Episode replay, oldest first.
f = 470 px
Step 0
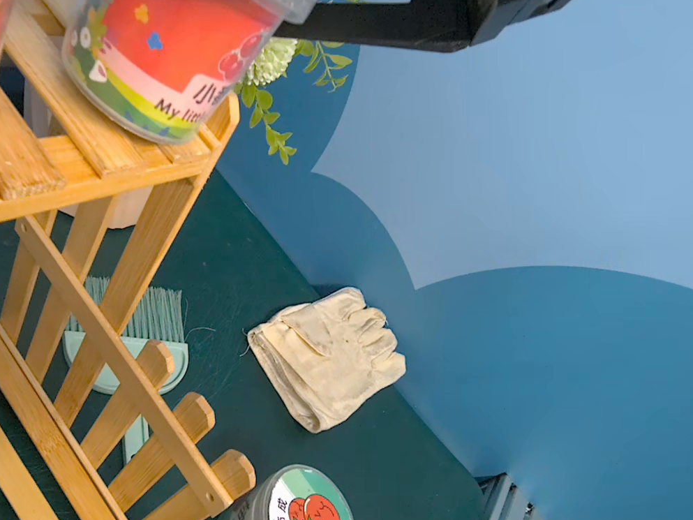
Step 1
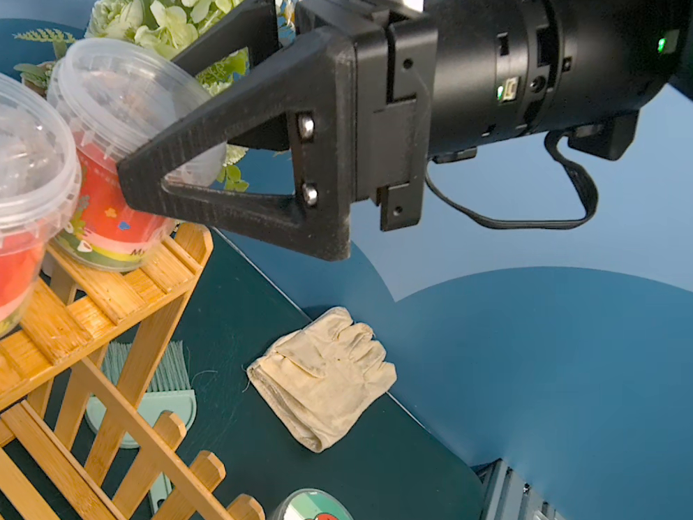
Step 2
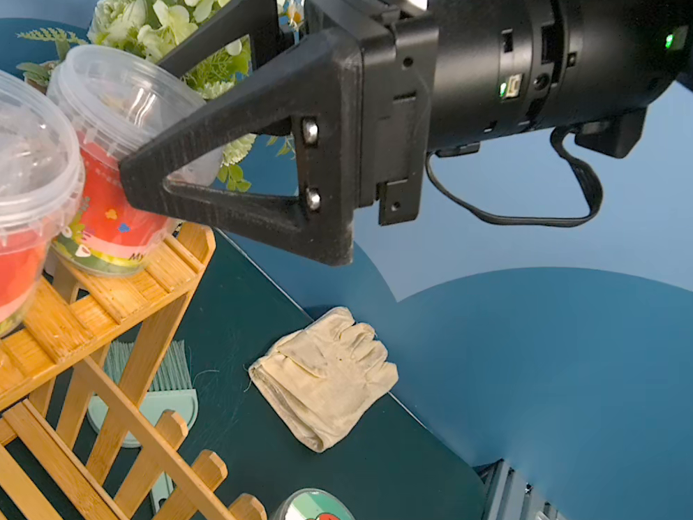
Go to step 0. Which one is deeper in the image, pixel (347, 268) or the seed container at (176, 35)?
Pixel (347, 268), I'd say.
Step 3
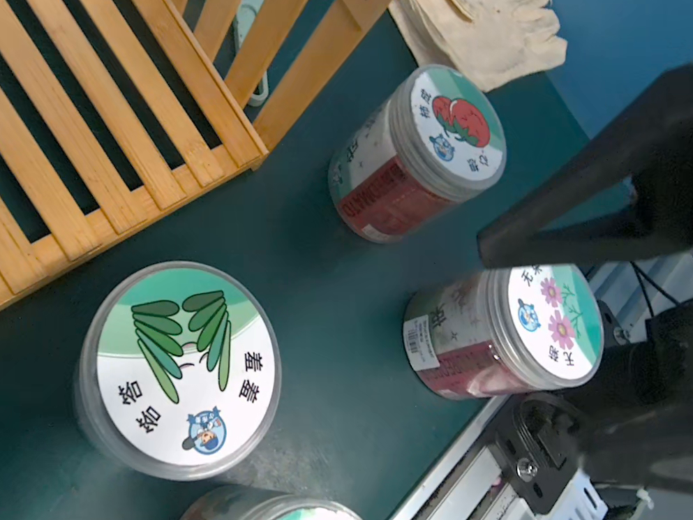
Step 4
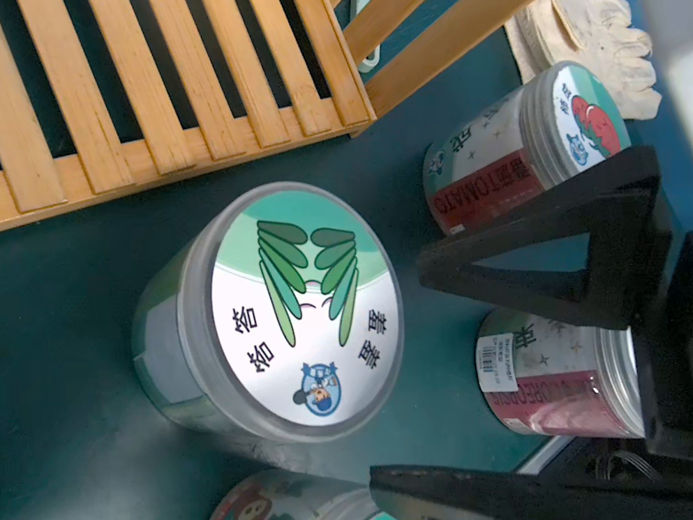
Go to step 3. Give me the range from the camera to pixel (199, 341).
That's 0.182 metres.
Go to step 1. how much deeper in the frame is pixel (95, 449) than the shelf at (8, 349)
Around 0.184 metres deeper.
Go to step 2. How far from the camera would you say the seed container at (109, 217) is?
Roughly 0.168 metres.
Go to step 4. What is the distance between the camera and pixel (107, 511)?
Its depth is about 0.171 metres.
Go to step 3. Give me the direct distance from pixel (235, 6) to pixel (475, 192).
It comes to 0.180 metres.
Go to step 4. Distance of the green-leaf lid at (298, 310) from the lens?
That's 0.153 metres.
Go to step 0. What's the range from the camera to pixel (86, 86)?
I'd estimate 0.134 metres.
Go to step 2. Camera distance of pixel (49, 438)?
I'd estimate 0.352 metres.
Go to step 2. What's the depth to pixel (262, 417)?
Its depth is about 0.526 metres.
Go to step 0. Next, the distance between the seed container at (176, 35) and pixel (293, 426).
0.417 metres
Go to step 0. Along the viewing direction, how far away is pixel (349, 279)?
0.680 metres from the camera.
